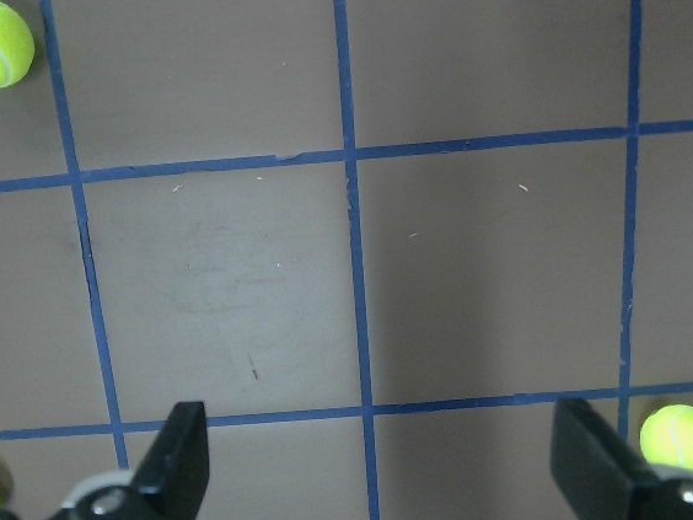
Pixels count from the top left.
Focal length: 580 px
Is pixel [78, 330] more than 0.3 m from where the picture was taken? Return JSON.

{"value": true}

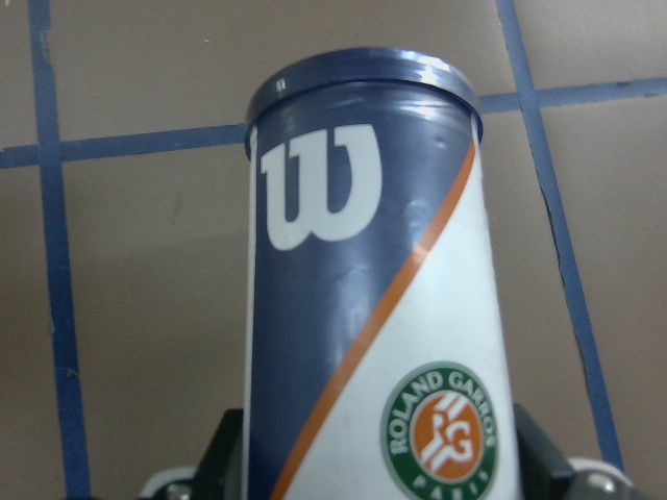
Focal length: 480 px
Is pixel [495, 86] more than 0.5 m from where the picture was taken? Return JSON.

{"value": false}

